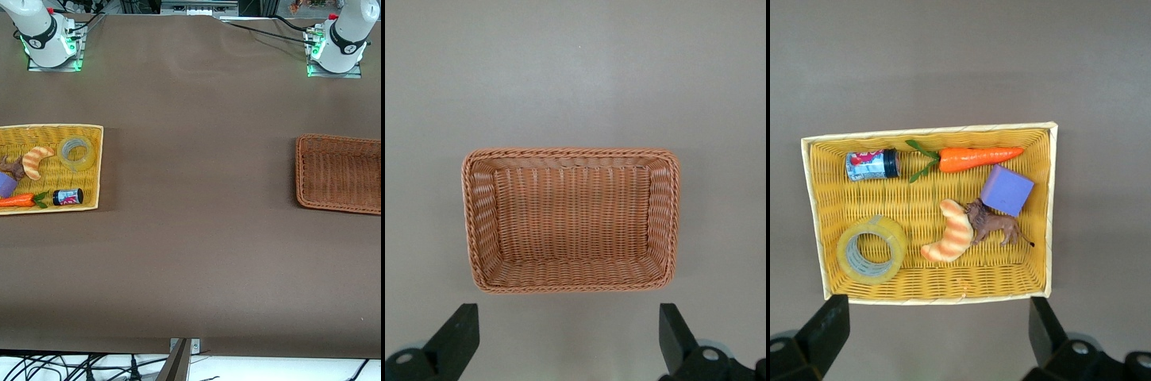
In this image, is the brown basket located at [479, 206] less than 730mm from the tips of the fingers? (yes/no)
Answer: Yes
